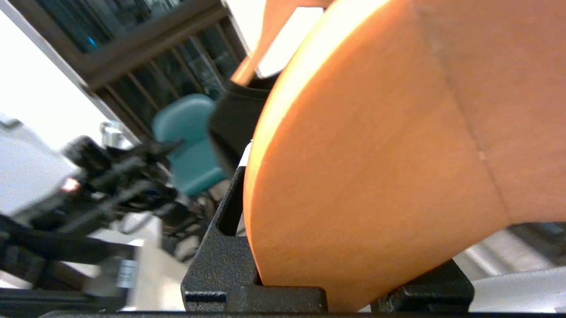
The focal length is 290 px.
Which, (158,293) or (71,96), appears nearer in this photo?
(158,293)

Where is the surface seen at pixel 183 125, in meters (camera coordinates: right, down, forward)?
(-0.535, -0.183, 1.505)

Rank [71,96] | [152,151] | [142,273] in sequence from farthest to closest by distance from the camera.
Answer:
[71,96], [152,151], [142,273]

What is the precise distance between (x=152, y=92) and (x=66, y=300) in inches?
53.41

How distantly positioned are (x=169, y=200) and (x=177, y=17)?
3.815 feet

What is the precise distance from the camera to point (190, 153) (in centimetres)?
149.9

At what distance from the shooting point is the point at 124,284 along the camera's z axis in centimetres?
34.0

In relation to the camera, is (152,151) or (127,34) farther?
(127,34)

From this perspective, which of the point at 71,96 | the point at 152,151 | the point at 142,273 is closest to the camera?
the point at 142,273

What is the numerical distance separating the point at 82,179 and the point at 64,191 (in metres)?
0.04

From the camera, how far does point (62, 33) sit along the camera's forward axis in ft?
4.07

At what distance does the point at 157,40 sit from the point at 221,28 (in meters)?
0.34

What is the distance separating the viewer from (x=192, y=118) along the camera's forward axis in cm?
150.8

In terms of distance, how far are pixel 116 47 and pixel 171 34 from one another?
26.8 cm

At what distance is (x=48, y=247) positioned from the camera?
0.34m

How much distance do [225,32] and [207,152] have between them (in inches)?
26.68

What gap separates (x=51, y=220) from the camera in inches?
22.43

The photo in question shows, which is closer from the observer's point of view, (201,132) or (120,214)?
(120,214)

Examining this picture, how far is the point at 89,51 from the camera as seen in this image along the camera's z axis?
1.30 metres

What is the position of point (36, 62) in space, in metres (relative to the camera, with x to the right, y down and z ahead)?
(-1.018, -0.399, 1.155)

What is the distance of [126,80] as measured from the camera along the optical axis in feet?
4.60

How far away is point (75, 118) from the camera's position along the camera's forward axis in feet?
4.19

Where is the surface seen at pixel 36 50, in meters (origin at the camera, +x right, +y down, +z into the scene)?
(-1.009, -0.447, 1.145)
